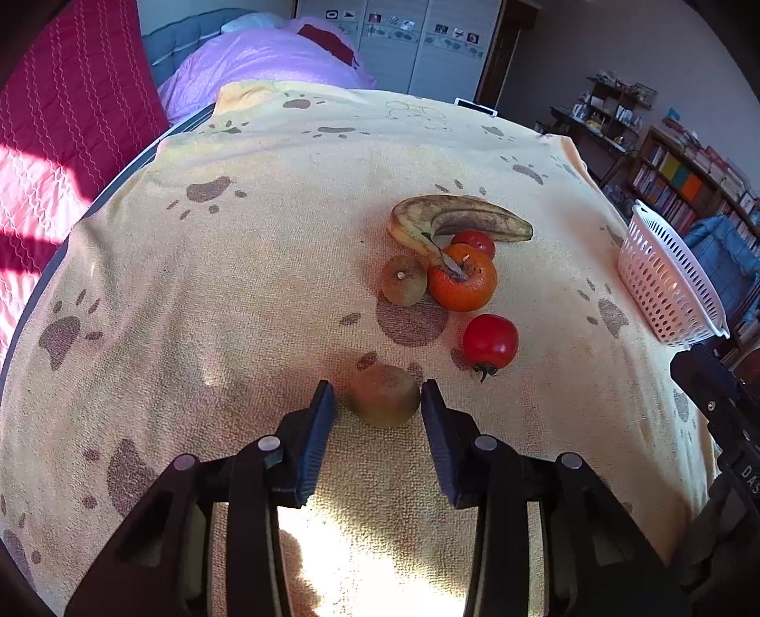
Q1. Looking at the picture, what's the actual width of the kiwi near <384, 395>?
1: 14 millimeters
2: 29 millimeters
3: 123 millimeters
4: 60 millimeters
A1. 2

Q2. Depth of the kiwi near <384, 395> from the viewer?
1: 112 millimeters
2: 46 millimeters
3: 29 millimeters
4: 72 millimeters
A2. 1

